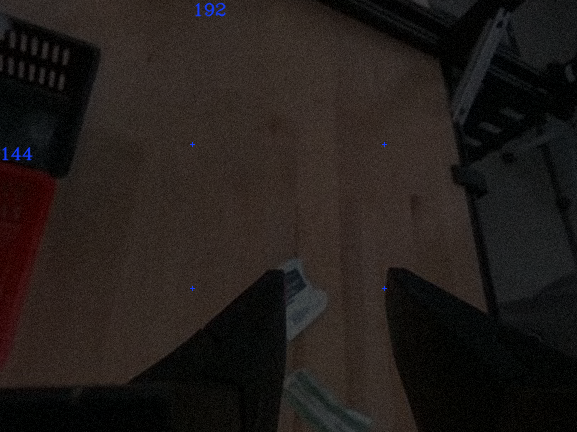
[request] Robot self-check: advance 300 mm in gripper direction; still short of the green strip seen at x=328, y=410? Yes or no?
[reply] No
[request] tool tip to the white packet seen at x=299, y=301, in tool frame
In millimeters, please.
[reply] Left: 3 mm, then down: 146 mm, then forward: 228 mm
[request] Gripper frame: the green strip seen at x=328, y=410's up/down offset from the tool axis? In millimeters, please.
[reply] Down: 209 mm
